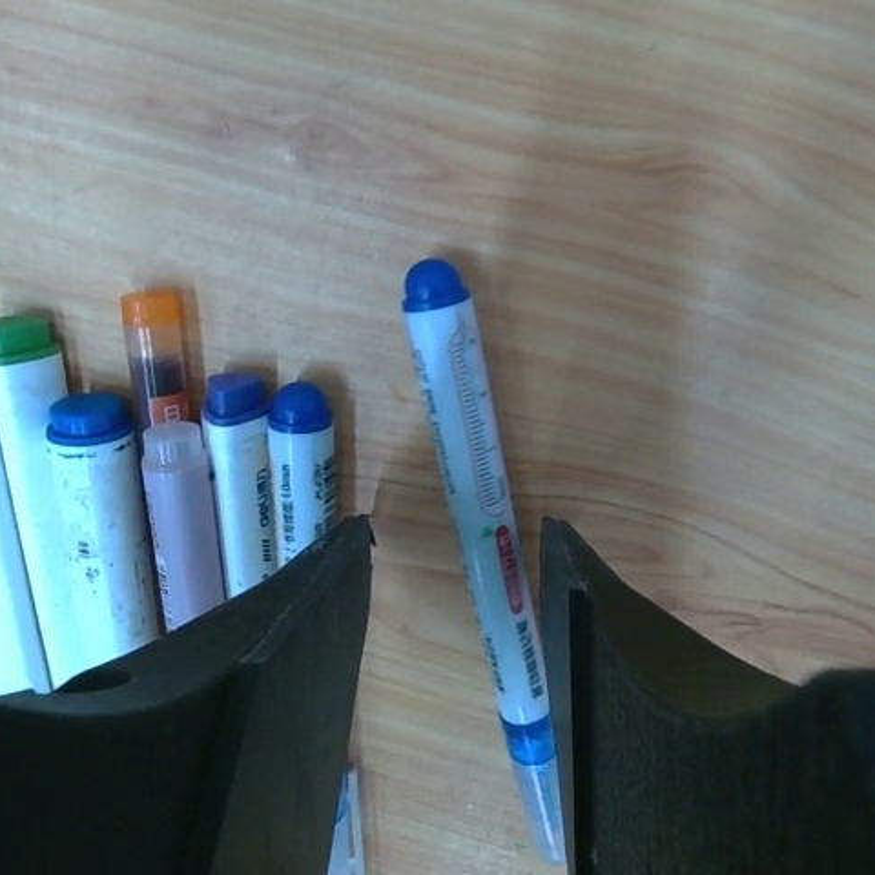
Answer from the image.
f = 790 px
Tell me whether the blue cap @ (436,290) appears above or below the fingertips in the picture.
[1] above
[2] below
1

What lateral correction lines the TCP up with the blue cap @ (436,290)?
0.2 centimetres to the left.

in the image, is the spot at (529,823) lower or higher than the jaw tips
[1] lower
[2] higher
1

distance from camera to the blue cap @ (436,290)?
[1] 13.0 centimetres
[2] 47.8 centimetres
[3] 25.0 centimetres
1

